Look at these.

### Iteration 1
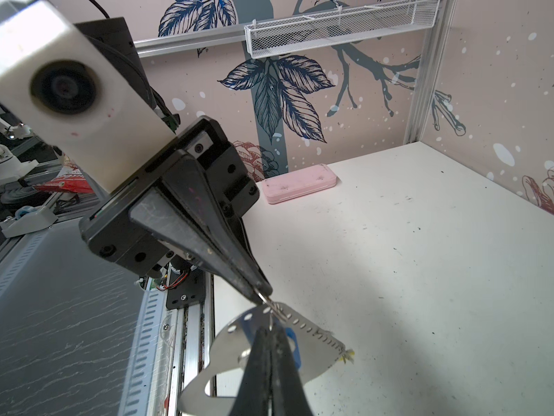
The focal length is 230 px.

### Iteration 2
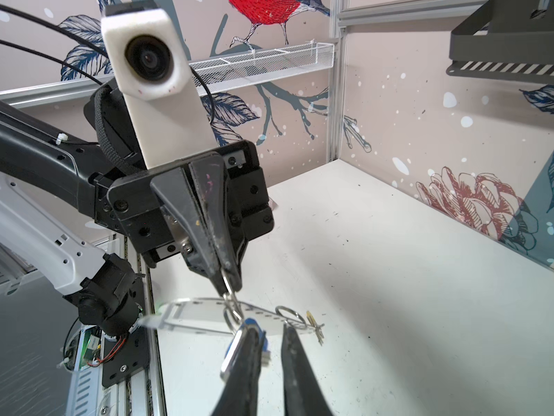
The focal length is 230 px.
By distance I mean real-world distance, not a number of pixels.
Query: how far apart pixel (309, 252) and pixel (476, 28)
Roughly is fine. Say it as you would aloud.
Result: forty-nine centimetres
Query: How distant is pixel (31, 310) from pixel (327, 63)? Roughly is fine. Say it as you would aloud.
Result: ninety-three centimetres
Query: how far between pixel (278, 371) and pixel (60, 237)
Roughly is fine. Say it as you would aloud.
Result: thirty-eight centimetres
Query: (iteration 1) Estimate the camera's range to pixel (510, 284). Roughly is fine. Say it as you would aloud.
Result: forty centimetres
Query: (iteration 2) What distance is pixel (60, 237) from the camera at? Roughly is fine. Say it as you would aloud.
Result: thirty-three centimetres
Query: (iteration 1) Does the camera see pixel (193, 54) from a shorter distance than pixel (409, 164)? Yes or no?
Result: yes
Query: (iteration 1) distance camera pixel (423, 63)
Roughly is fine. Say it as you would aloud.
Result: seventy-one centimetres
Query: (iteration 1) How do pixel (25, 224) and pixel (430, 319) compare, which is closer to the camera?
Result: pixel (430, 319)
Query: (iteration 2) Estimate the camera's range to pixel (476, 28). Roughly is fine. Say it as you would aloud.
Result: forty centimetres
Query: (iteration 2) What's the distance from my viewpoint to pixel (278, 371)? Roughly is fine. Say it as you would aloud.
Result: thirty-seven centimetres
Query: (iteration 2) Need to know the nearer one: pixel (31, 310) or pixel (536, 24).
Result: pixel (536, 24)
